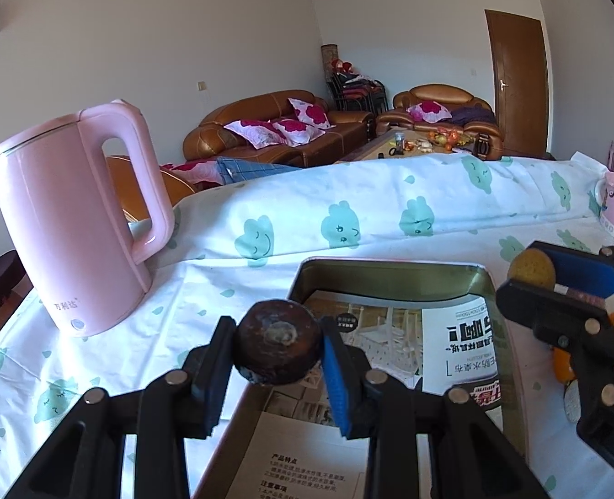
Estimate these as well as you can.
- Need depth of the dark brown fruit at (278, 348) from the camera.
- 97 millimeters
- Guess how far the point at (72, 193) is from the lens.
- 179 millimeters
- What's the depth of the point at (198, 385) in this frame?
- 69 millimeters
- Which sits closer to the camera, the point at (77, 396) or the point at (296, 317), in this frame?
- the point at (296, 317)
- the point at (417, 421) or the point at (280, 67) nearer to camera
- the point at (417, 421)
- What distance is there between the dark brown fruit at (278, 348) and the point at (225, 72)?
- 2948 millimeters
